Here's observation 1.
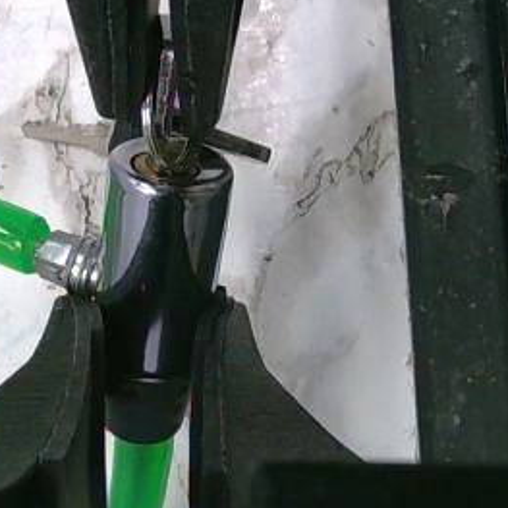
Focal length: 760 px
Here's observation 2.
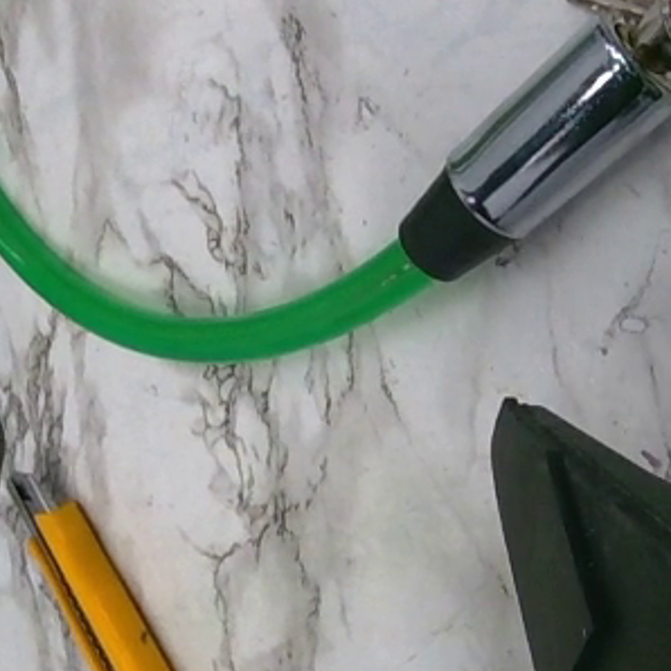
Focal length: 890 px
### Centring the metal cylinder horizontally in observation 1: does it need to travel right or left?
Right.

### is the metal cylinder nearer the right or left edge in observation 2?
Right.

